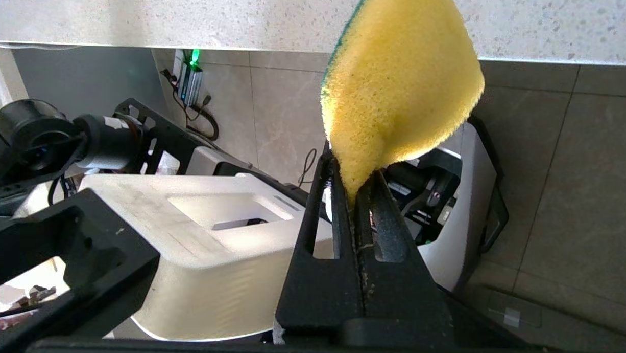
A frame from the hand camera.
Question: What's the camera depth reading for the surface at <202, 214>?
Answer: 33.6 centimetres

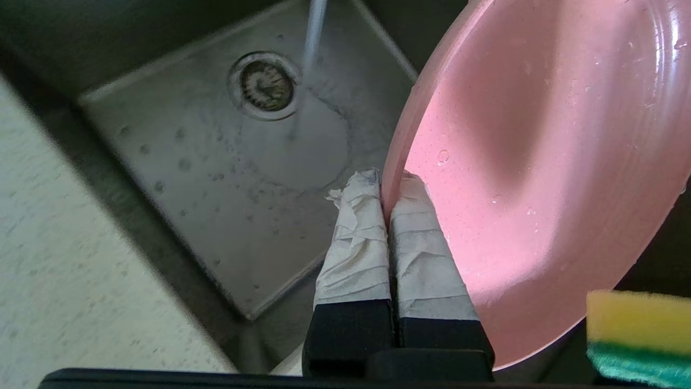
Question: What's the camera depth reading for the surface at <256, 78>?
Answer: 57.0 centimetres

